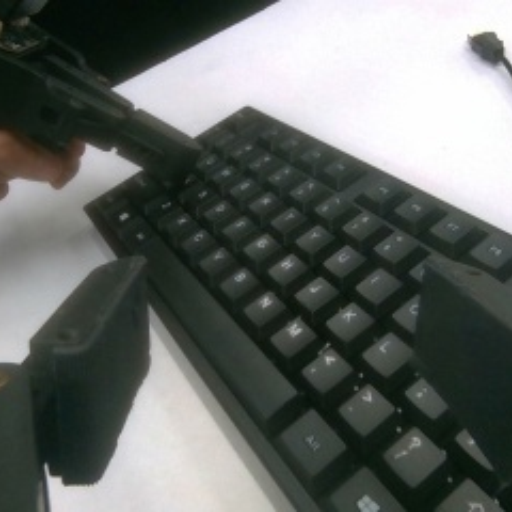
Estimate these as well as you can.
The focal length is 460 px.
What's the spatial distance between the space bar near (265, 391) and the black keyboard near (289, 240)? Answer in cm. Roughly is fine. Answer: 7
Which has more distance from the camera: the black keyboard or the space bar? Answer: black keyboard
